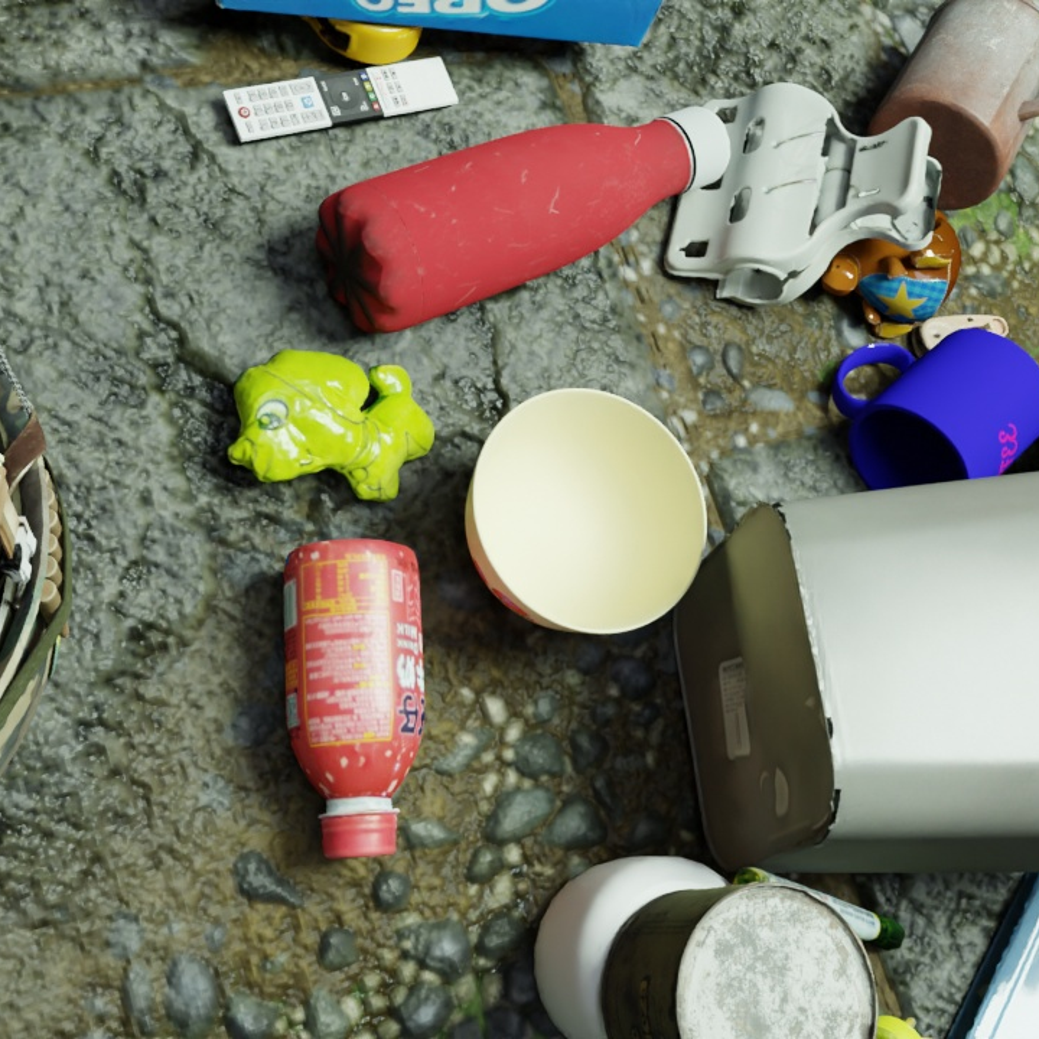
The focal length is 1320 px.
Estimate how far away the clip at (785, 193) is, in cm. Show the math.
Edges: (679, 198), (938, 198)
Real span parallel to the image plane ≈ 14.8 cm
Apparent span = 938 - 679 = 259 px
Distance = focal length · real span / apparent span = 1320 · 14.8 / 259 = 75.4 cm
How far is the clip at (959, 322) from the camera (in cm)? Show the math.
Edges: (919, 335), (1005, 320)
Real span parallel to the image plane ≈ 5.3 cm
Apparent span = √((1005 - 919)² + (335 - 320)²) = 87 px
Distance = focal length · real span / apparent span = 1320 · 5.3 / 87 = 80.4 cm
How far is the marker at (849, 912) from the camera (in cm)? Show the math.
Edges: (739, 871), (903, 941)
Real span parallel to the image plane ≈ 8.7 cm
Apparent span = √((903 - 739)² + (941 - 871)²) = 178 px
Distance = focal length · real span / apparent span = 1320 · 8.7 / 178 = 64.5 cm
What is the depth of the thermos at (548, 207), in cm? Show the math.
Edges: (324, 274), (728, 139)
Real span parallel to the image plane ≈ 22.2 cm
Apparent span = √((728 - 324)² + (274 - 139)²) = 426 px
Distance = focal length · real span / apparent span = 1320 · 22.2 / 426 = 68.8 cm
